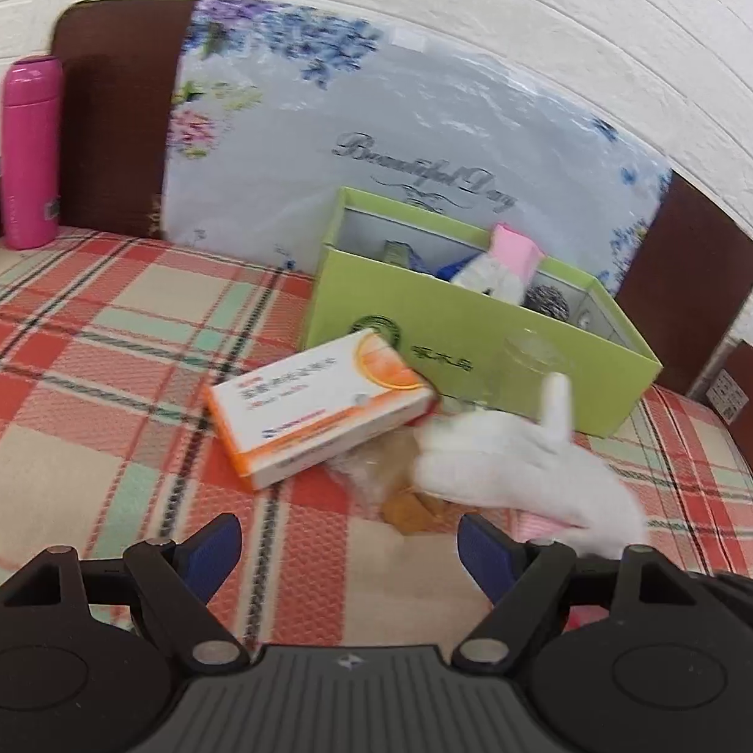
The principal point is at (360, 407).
Measured from the camera, what are the coordinates of the small gold packet along x right, y up, z backward? Please use cm.
(3.2, -5.3, -24.2)
Where is the pink bottle located with respect to the camera? Answer as x, y, z in cm, with axes x right, y up, z backward.
(-29.5, 23.9, -29.5)
